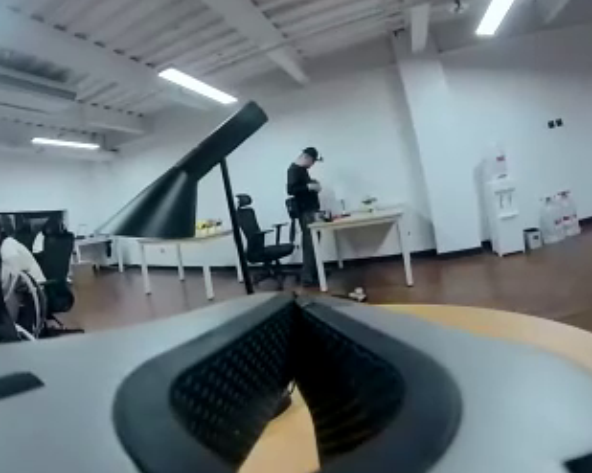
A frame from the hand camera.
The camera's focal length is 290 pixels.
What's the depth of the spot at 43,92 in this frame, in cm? 248.1cm
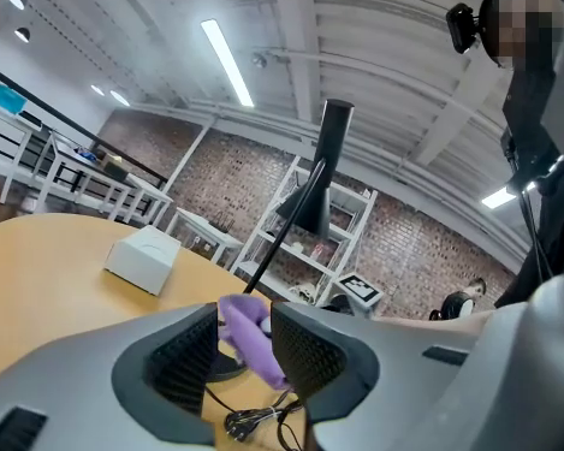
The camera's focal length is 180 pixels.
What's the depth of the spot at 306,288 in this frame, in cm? 212.9cm
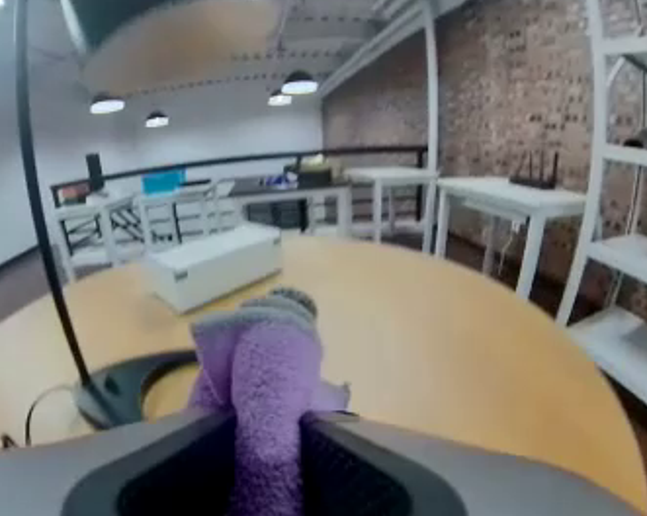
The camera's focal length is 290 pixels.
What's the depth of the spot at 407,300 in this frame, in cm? 50.0cm
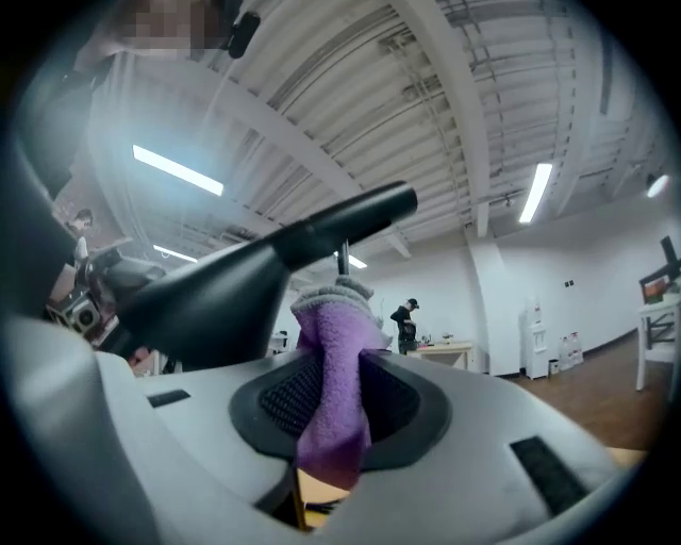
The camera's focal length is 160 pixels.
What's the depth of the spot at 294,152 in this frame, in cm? 139.2cm
